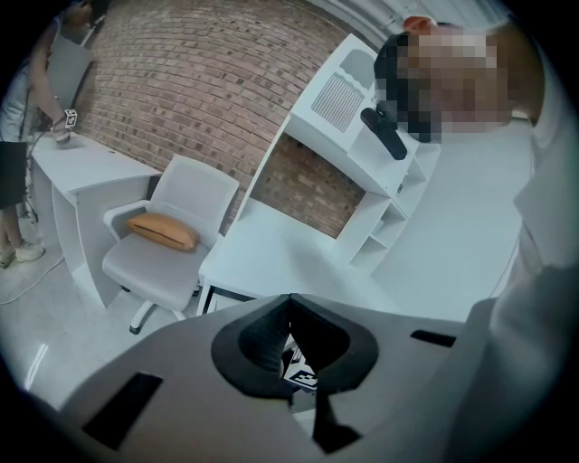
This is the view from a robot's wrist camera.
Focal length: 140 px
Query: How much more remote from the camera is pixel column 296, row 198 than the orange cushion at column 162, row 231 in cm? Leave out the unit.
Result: 35.6
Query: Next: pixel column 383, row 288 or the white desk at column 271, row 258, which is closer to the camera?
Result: white desk at column 271, row 258
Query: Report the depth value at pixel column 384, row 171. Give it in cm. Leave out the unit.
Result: 74.8
